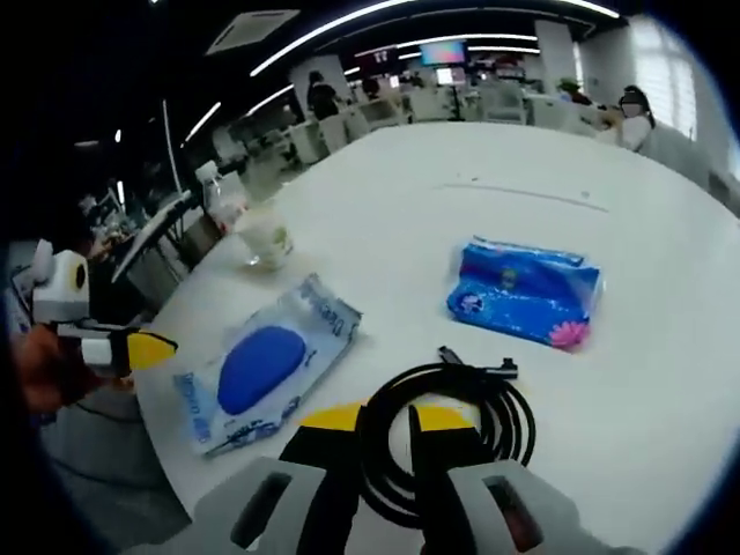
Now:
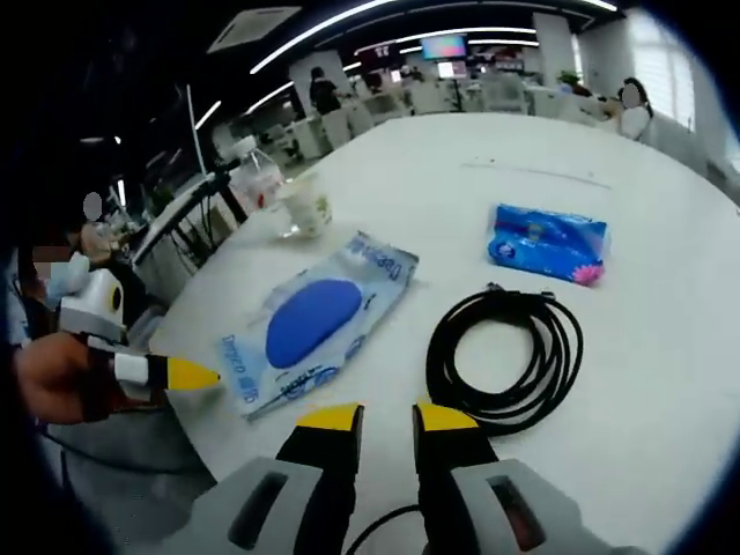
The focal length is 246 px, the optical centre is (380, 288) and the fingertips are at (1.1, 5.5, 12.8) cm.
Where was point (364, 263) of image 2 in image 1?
[311, 311]
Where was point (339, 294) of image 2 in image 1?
[284, 344]
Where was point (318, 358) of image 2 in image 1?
[260, 412]
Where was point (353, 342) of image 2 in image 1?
[289, 402]
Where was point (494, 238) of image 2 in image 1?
[457, 287]
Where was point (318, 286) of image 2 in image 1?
[266, 332]
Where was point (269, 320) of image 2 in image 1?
[223, 363]
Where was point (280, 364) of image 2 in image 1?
[229, 410]
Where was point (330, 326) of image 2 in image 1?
[273, 378]
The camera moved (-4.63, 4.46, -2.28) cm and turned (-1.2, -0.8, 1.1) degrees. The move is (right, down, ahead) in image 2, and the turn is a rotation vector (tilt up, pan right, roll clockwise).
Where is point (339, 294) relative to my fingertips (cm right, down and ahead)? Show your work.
In image 1: (284, 344)
Lens distortion: too large to triangulate
Depth: about 23.7 cm
Right of the camera = (x - centre x) * depth / focal length = (339 - 380) * 23.7 / 246 = -3.9 cm
Down from the camera = (y - centre y) * depth / focal length = (294 - 288) * 23.7 / 246 = 0.6 cm
From the fingertips = (right, down, depth) - fingertips = (-3.9, 0.6, 23.7) - (1.1, 5.5, 12.8) = (-5.0, -4.9, 10.9) cm
Between the fingers? no
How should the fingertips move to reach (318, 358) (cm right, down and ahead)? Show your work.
In image 1: (260, 412)
Lens distortion: too large to triangulate
Depth: about 20.2 cm
Right of the camera: about -5.4 cm
Down from the camera: about 6.1 cm
From the fingertips = (right, down, depth) - fingertips = (-5.4, 6.1, 20.2) - (1.1, 5.5, 12.8) = (-6.5, 0.6, 7.4) cm
Between the fingers? no
